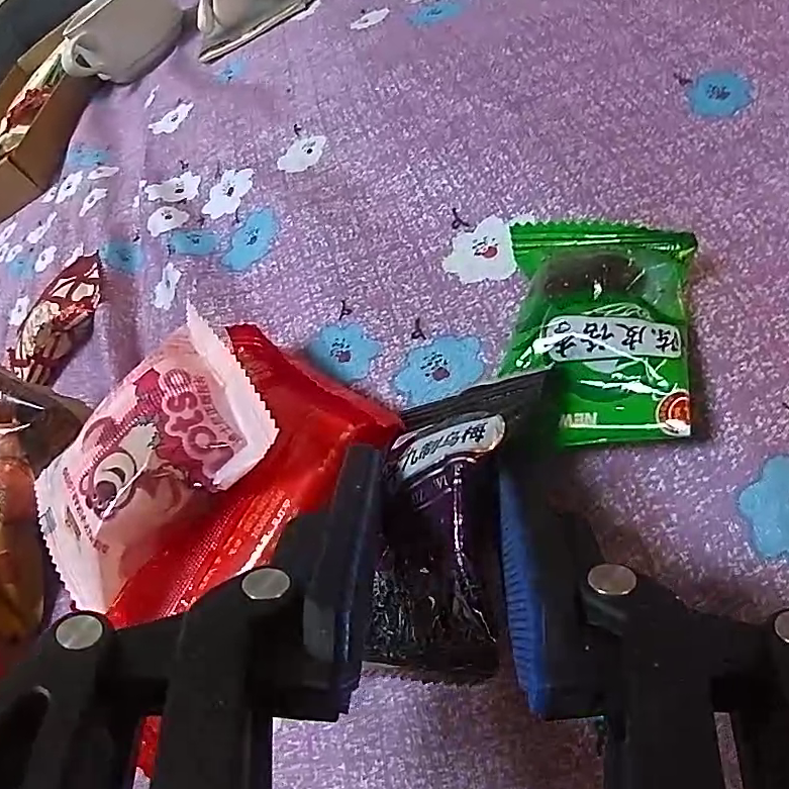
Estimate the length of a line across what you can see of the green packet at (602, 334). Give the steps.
True span ≈ 3.7 cm
Endpoints: (513, 332), (687, 336)
Span in pixels = √((687 - 513)² + (336 - 332)²) = 174 px
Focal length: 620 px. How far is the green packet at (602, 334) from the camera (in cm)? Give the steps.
Depth = focal length · true span / span in pixels = 620 · 3.7 / 174 = 13.2 cm
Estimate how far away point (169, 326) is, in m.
0.203
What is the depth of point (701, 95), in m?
0.170
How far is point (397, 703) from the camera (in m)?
0.108
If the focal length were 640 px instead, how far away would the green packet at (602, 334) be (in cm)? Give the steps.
Depth = focal length · true span / span in pixels = 640 · 3.7 / 174 = 13.6 cm
